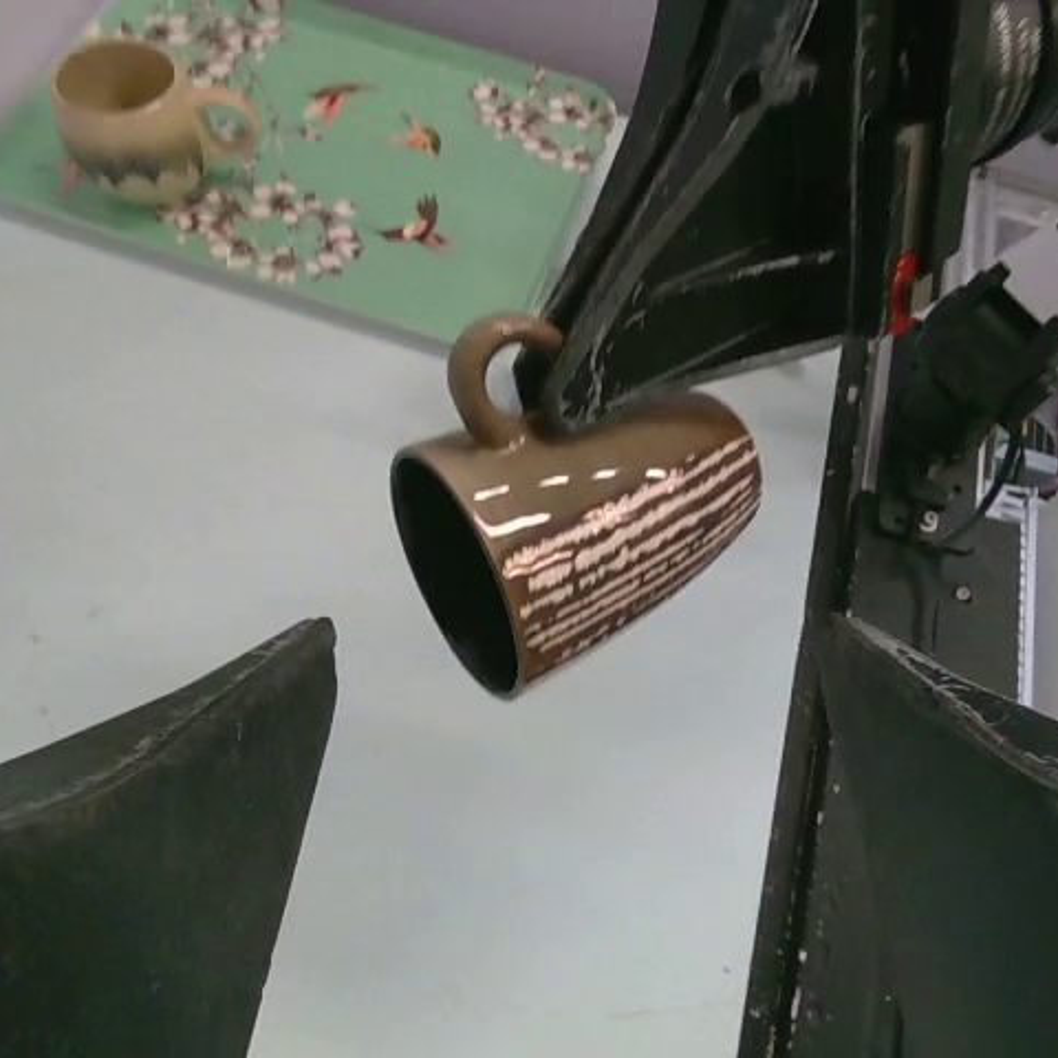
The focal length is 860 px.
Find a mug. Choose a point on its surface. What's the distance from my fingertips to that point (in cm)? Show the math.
Where the fingertips would meet: pixel (576, 638), depth ≈ 14.9 cm
Mug: pixel (543, 541), depth ≈ 19.0 cm
Ahead = object depth - fingertip depth = 19.0 - 14.9 = 4.1 cm
Right of the fingertips ≈ -0.8 cm
Down from the fingertips ≈ -1.7 cm
Distance = sqrt(ahead^2 + right^2 + down^2) = sqrt(4.1^2 + (-0.8)^2 + (-1.7)^2) = 4.5 cm
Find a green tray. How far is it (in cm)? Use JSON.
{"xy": [294, 221], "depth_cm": 66.5}
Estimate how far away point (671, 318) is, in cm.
20.1
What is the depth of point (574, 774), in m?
0.51
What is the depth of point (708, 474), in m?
0.22
